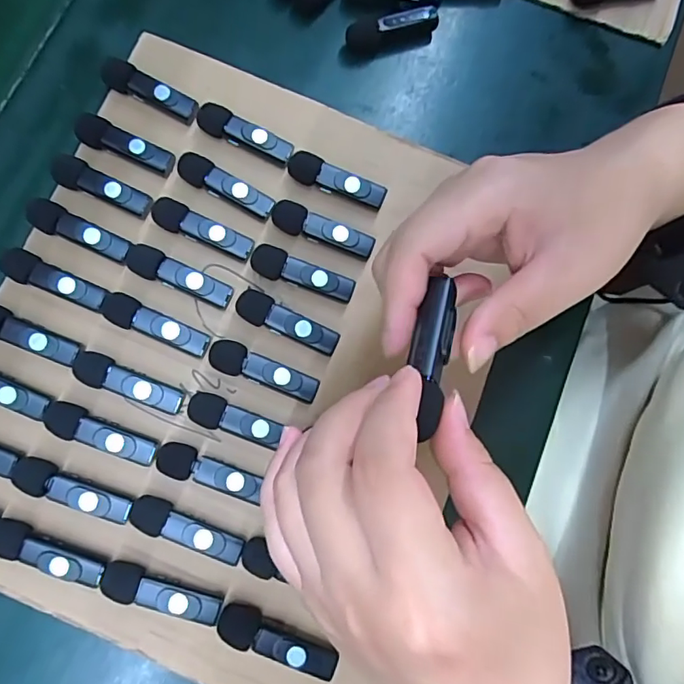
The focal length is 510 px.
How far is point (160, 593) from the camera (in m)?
0.270
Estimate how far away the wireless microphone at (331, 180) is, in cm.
33.0
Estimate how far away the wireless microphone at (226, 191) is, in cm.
32.3
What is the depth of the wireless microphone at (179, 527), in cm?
28.4
